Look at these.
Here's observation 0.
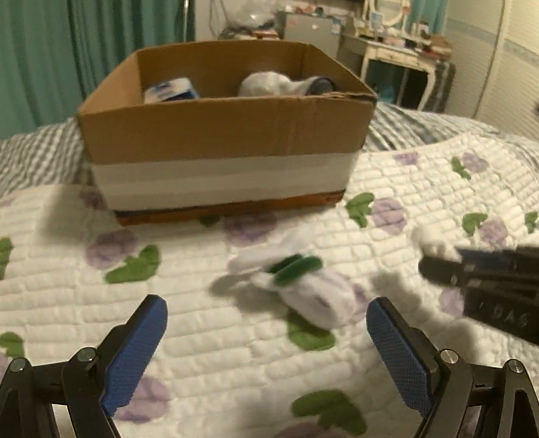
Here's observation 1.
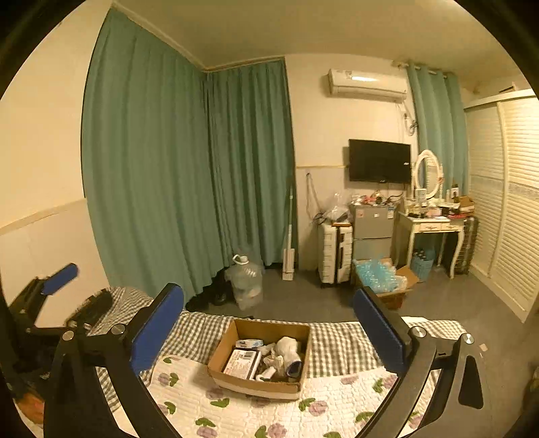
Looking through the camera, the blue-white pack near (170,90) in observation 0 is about 9.5 inches away.
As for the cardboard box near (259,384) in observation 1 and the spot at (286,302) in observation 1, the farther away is the spot at (286,302) in observation 1.
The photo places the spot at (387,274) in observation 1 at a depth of 54.1 inches.
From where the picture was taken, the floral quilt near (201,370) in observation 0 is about 5.8 inches away.
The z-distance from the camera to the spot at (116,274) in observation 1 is 34.7 inches.
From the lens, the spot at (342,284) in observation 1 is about 75.6 inches away.
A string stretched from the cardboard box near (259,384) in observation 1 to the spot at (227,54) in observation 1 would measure 97.5 inches.
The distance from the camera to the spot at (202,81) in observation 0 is 11.4 inches.
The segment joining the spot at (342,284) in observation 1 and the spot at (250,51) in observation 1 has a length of 101.4 inches.
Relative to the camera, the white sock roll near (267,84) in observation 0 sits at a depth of 10.4 inches.
